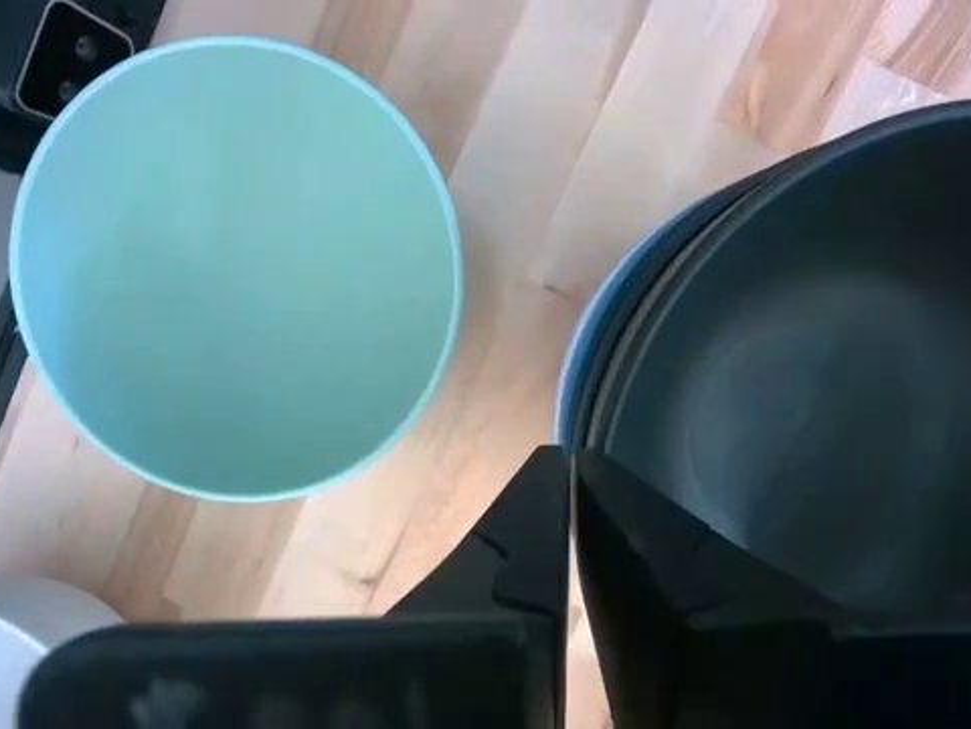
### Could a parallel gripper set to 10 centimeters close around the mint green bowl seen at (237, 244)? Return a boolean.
false

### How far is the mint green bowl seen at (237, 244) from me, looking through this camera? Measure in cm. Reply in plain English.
From where the picture was taken, the mint green bowl seen at (237, 244) is about 26.5 centimeters away.

